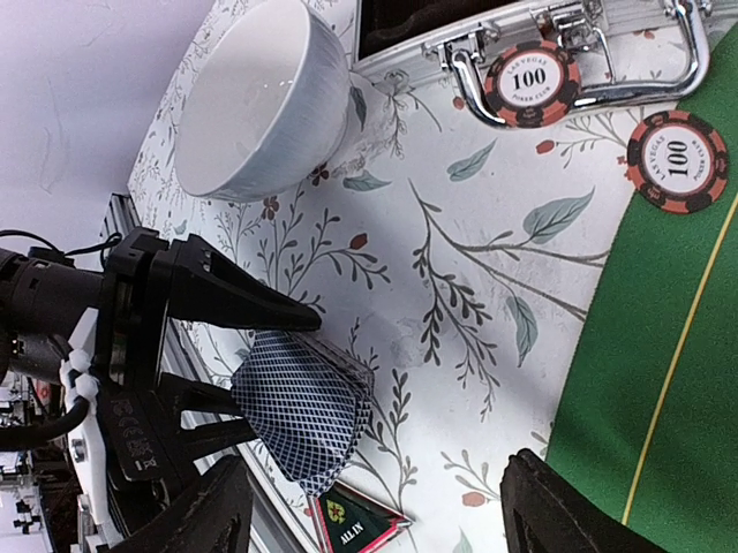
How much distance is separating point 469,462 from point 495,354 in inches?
1.84

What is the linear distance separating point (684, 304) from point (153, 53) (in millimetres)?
630

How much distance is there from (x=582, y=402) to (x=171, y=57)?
0.619m

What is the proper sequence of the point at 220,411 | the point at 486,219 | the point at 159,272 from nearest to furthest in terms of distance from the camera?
1. the point at 159,272
2. the point at 486,219
3. the point at 220,411

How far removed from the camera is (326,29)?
15.7 cm

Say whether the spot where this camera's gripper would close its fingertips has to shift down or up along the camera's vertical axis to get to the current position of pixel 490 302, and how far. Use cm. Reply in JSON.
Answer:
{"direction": "up", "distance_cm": 4.1}

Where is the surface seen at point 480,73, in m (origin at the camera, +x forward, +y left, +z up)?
(0.146, -0.046, 0.084)

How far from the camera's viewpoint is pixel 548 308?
13.7 cm

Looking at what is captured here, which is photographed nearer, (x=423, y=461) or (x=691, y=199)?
(x=691, y=199)

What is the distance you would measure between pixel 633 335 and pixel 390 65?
0.152 metres

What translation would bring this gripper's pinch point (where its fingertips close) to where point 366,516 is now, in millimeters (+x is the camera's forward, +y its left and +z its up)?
(74, 4, -66)

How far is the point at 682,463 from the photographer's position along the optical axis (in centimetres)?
9.4

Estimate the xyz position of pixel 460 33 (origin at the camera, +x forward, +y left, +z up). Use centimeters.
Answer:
(13.7, -3.6, 9.8)

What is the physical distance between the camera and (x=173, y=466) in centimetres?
8.6

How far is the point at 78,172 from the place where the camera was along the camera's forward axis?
0.468 metres

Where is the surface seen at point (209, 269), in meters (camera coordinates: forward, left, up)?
(0.176, 0.077, 0.002)

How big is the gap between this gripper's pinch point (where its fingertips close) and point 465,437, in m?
0.069

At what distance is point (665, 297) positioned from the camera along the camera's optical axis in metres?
0.108

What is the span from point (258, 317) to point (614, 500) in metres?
0.160

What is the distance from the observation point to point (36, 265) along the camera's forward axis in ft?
0.432

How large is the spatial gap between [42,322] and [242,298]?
0.090 metres

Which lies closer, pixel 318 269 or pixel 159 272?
pixel 159 272

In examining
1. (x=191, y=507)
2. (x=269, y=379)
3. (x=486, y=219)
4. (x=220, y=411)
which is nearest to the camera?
(x=191, y=507)

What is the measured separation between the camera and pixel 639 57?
0.117 meters

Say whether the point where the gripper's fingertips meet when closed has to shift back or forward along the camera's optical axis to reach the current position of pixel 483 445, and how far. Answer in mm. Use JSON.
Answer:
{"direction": "forward", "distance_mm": 50}

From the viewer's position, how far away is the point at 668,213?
0.359 ft

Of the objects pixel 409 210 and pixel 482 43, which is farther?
pixel 409 210
